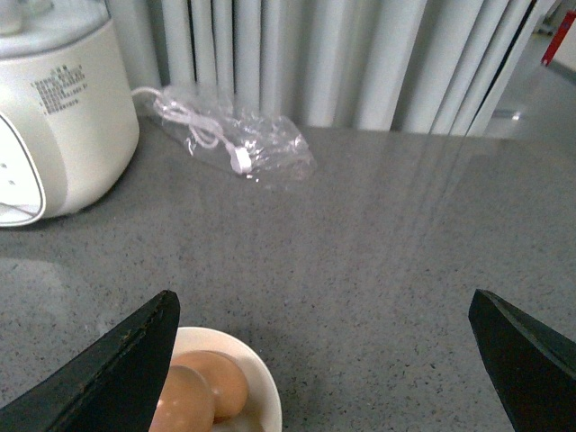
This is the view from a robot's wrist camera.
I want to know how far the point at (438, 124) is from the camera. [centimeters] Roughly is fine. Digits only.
61
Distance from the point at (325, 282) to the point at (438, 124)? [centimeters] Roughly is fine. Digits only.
41
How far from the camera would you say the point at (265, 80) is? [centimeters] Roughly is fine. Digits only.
54
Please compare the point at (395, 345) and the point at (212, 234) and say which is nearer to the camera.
point at (395, 345)
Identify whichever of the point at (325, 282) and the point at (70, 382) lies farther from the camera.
point at (325, 282)
